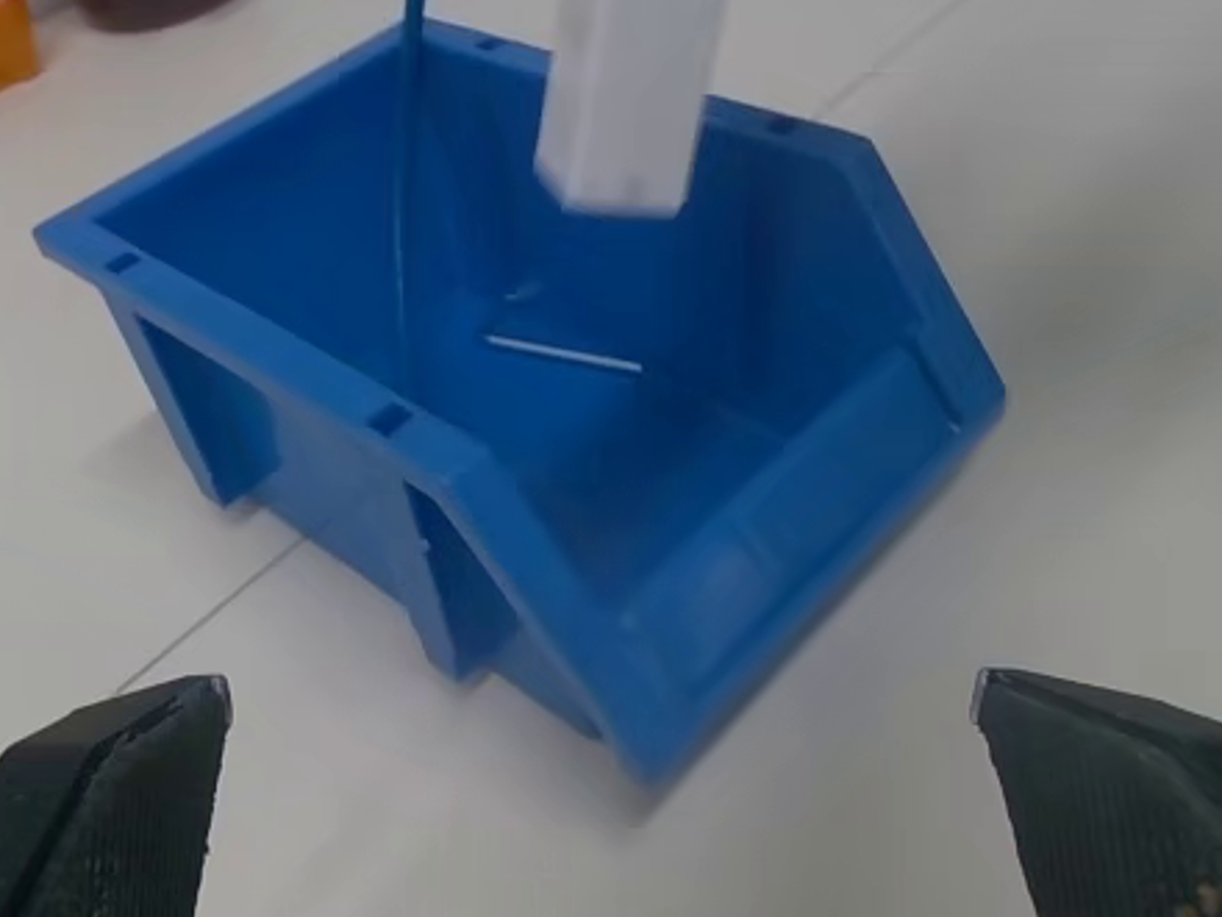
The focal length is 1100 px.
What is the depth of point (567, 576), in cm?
18.9
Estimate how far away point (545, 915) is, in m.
0.211
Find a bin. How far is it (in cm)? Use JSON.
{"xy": [465, 482], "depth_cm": 18.1}
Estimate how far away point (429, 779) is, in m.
0.235
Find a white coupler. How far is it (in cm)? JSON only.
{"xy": [629, 81], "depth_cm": 17.9}
